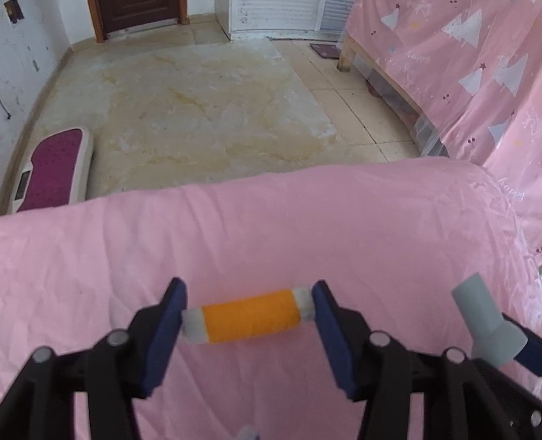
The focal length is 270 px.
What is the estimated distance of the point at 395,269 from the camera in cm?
15.1

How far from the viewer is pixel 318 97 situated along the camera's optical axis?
1.496 metres

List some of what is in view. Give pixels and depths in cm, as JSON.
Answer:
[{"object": "orange roll", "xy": [250, 317], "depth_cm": 10.3}]

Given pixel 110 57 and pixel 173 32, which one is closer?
pixel 110 57

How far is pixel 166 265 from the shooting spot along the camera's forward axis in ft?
0.442

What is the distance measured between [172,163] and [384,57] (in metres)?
1.312

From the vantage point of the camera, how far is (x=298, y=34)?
1.908m

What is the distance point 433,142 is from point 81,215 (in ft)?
4.625

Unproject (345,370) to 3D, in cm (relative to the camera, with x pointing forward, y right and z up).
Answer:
(6.8, 2.2, -4.3)

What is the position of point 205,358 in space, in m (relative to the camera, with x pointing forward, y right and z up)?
(0.115, -0.030, -0.066)

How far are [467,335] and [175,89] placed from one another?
1.671 metres

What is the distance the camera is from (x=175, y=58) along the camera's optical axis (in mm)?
1604

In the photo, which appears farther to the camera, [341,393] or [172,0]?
[172,0]

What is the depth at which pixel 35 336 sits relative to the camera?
0.099 metres

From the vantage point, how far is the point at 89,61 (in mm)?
1571

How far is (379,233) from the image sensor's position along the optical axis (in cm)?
16.1

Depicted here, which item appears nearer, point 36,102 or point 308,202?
point 308,202

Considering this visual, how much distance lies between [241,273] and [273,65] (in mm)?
1853
